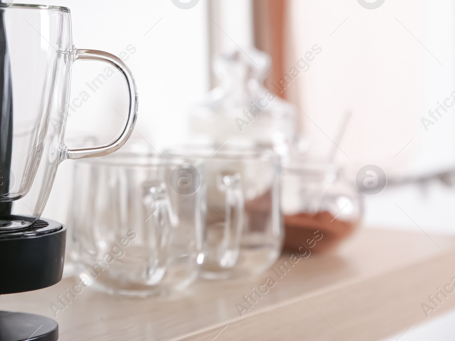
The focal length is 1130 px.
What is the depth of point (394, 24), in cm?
114.2
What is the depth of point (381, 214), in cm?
119.7
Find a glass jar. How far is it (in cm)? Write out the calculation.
Pixel: (243, 107)
Edges: (214, 63), (282, 156)
Span in the image = √((282 - 214)² + (156 - 63)²) = 115 px
Actual span ≈ 9.0 cm
Depth = focal length × actual span / span in the image = 1130 × 9.0 / 115 = 88.4 cm
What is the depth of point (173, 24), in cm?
90.7
